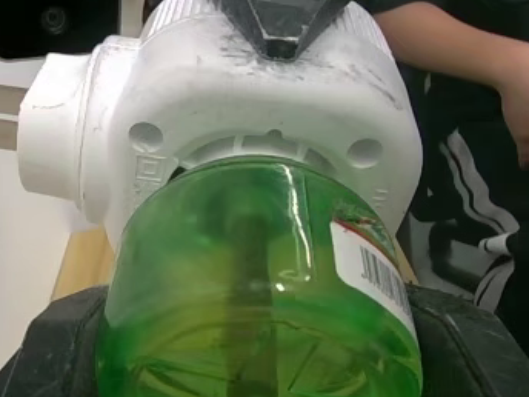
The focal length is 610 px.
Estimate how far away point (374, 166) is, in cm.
9.8
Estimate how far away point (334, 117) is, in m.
0.095
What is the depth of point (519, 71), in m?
0.728
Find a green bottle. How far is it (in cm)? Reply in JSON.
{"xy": [260, 350], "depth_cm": 7.4}
